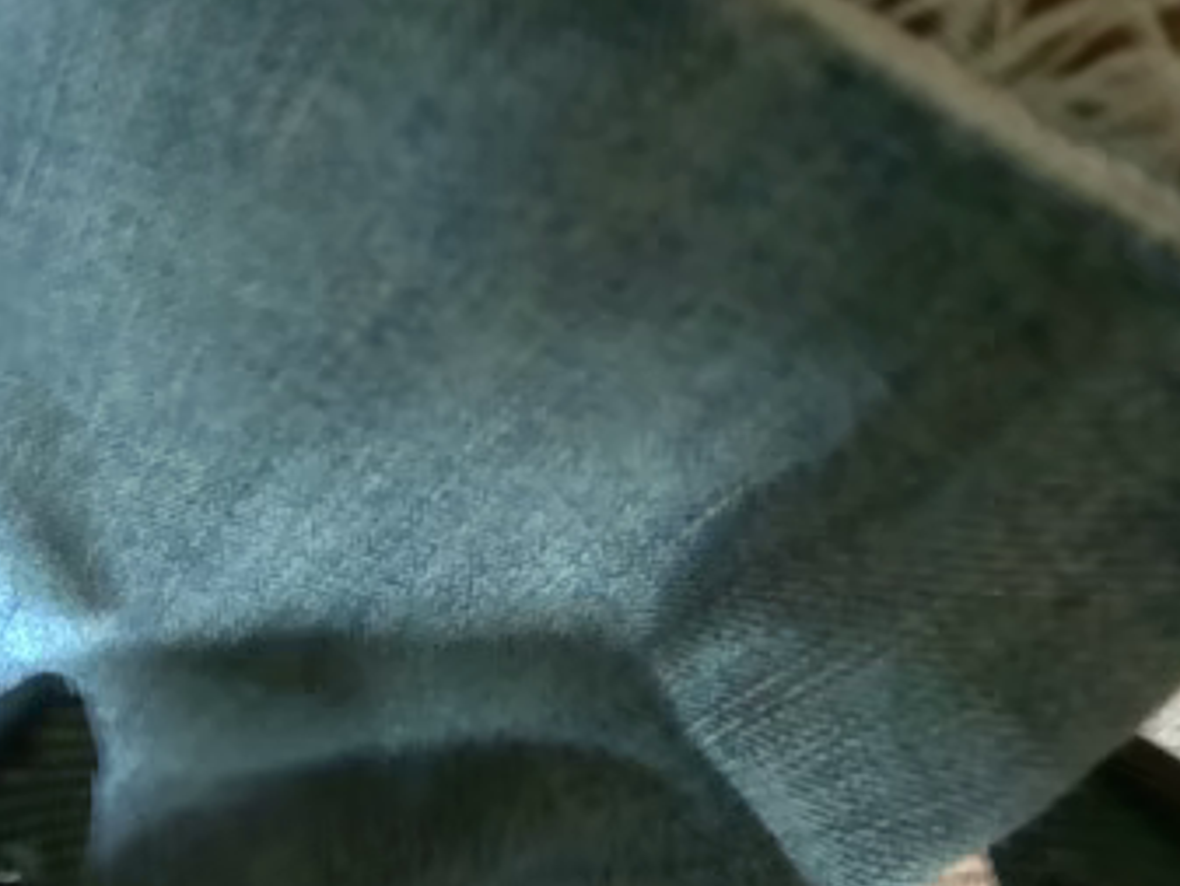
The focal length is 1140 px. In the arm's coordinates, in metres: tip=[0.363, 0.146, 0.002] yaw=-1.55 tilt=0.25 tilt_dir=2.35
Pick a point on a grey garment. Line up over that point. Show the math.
Grey garment: pixel (190, 271)
Where the gripper would land: (533, 741)
Gap right in the image ≈ -0.024 m
Gap up in the image ≈ 0.042 m
Image right, in the arm's axes = (cos(yaw), sin(yaw)) = (cos(-1.55), sin(-1.55)) = (0.021, -1.000)
Image up, in the arm's axes = (-sin(yaw), cos(yaw)) = (1.000, 0.021)
Move = gap right · image right + gap up · image up = -0.024 · (0.021, -1.000) + 0.042 · (1.000, 0.021) = (0.041, 0.025) m
Goal = tip + move = (0.363, 0.146) + (0.041, 0.025) = (0.404, 0.171) m
Distance to move = √(0.041² + 0.025²) = 0.048 m
Lined up before moving (within 0.02 m)? 0.048 ≥ 0.02, so no
